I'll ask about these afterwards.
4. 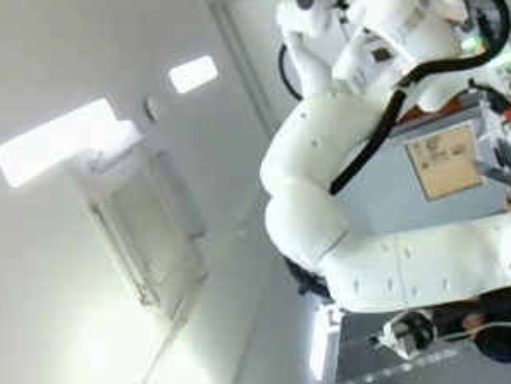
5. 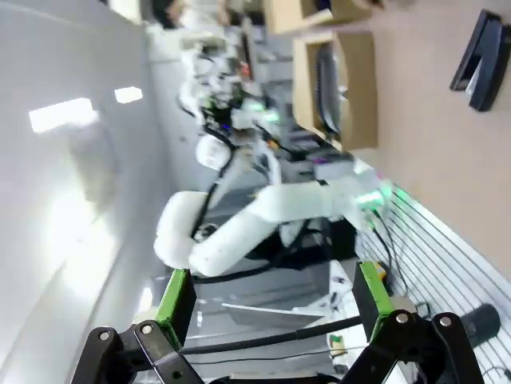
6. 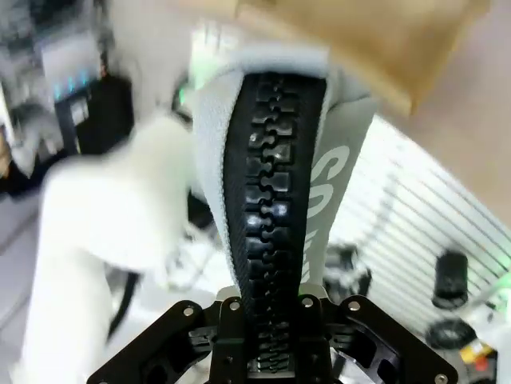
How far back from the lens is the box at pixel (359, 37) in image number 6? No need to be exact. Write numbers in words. twenty-seven centimetres
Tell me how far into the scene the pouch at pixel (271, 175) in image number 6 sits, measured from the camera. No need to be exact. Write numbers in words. eight centimetres
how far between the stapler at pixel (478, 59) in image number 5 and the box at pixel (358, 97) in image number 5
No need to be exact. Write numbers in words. thirty centimetres
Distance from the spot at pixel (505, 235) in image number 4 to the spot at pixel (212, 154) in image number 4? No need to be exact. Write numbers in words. three hundred ninety-three centimetres
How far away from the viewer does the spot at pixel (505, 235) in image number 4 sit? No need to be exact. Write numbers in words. seventy-seven centimetres
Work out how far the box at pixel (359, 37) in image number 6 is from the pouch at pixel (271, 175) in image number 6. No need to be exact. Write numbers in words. twenty-eight centimetres
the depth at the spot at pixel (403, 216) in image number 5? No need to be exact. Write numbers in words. seventy-five centimetres
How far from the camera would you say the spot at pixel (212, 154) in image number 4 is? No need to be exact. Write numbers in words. four hundred sixty-three centimetres
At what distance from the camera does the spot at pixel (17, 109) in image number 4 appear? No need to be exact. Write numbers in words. two hundred sixty-three centimetres
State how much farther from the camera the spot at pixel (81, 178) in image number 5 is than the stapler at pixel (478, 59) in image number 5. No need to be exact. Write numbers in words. two hundred twenty-eight centimetres
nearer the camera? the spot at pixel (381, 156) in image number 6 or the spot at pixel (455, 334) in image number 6 the spot at pixel (381, 156) in image number 6
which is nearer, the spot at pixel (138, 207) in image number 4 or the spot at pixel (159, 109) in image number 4 the spot at pixel (138, 207) in image number 4
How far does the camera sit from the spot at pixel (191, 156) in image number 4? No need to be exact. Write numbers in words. four hundred twenty-nine centimetres
